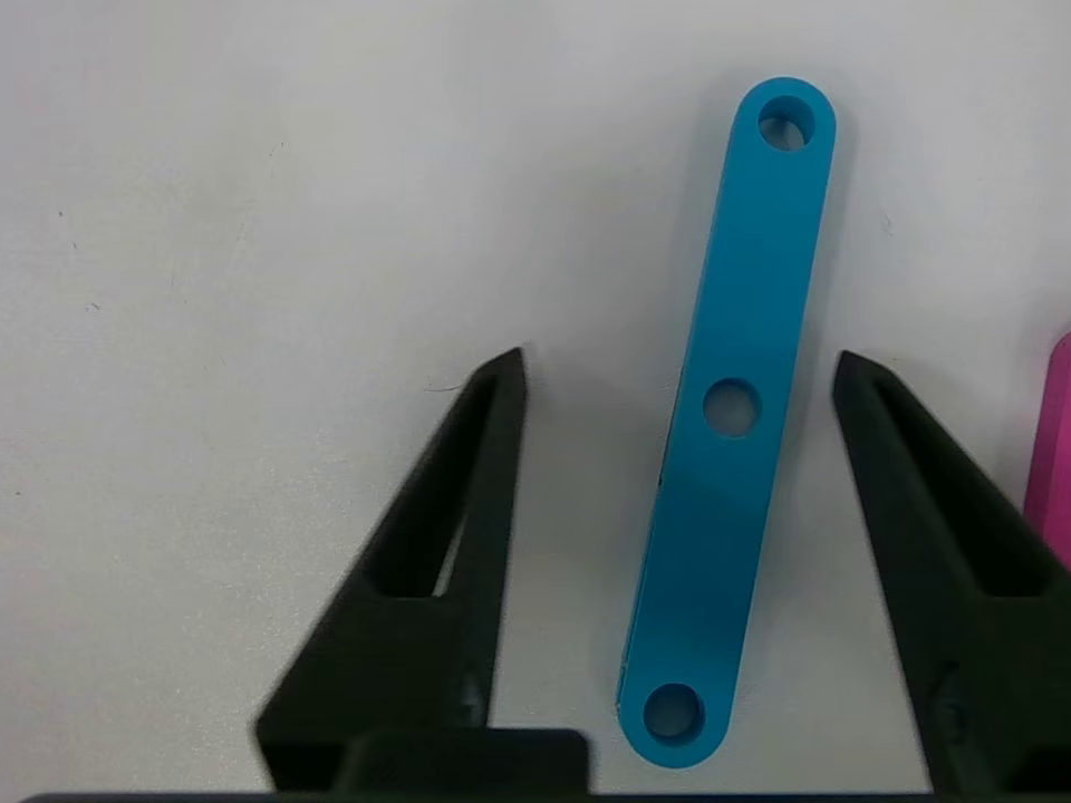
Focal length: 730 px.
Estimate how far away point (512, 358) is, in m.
0.12
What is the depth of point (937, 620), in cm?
9.1
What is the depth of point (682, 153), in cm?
12.4
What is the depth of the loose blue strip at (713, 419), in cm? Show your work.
Actual size ≈ 1.7 cm
Edges: (674, 412), (781, 432)
Size in pixels = sqrt((781 - 674)^2 + (432 - 412)^2) = 109 px
Depth = focal length * actual size / size in pixels = 730 * 1.7 / 109 = 11.4 cm
